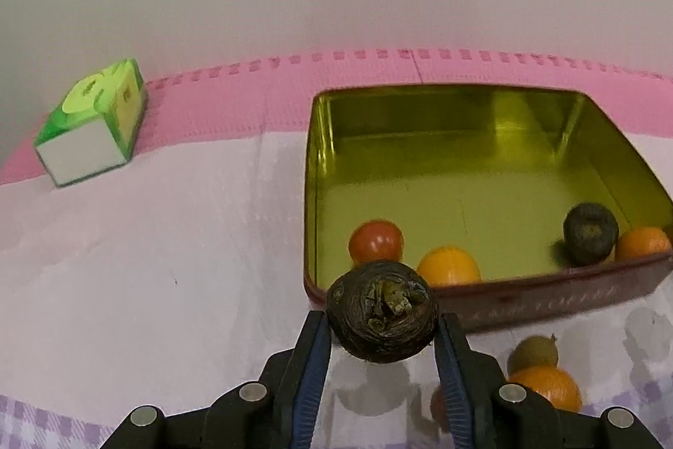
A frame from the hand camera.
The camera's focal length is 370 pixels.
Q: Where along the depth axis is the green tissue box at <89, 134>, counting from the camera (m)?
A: 0.253 meters
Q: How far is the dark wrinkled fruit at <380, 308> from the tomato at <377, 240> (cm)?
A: 9.1 centimeters
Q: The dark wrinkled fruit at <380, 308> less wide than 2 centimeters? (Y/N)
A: N
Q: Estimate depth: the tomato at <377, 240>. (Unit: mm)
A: 201 millimeters
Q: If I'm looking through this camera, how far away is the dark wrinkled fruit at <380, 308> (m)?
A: 0.111 meters
